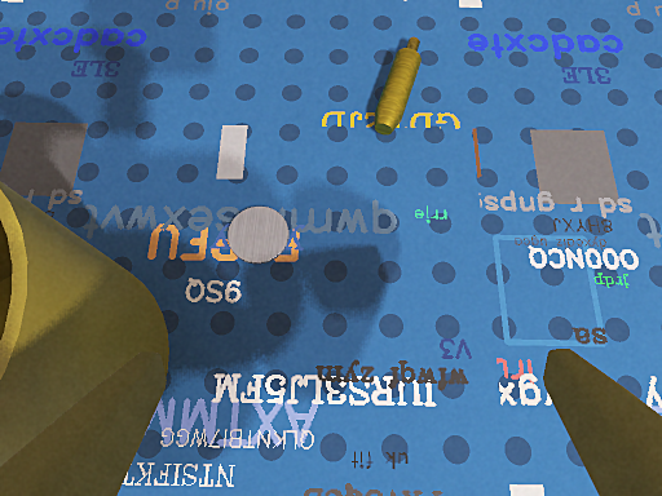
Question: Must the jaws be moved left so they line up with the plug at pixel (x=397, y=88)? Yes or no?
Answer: No.

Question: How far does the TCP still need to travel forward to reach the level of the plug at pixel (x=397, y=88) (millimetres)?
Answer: Around 122 millimetres forward.

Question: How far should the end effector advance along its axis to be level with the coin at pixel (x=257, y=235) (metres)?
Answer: 0.084 metres from the fingertips.

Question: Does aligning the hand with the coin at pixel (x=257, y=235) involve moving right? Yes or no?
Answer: No.

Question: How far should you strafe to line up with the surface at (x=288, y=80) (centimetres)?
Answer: My estimate is 2.8 centimetres left.

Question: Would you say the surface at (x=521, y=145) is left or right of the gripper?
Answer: Should be right.

